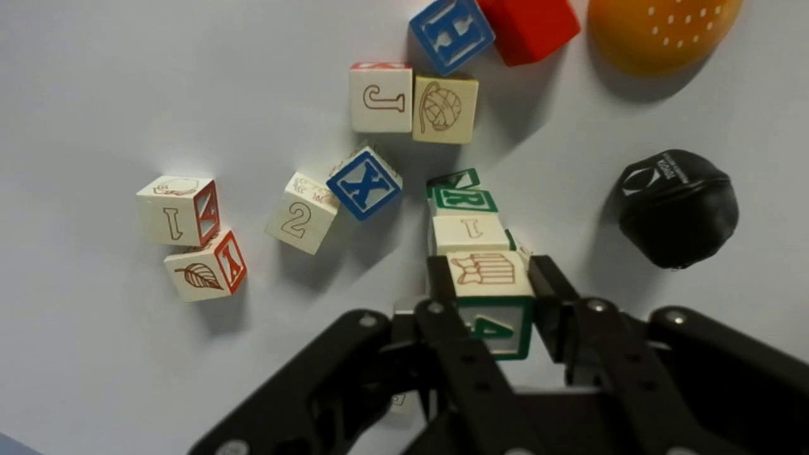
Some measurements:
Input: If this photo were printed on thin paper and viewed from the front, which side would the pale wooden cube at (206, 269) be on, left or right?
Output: Left.
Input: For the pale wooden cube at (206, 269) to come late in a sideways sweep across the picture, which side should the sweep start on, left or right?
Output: Right.
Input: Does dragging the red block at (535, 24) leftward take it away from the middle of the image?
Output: No.
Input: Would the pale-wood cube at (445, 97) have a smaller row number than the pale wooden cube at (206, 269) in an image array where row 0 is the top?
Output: Yes.
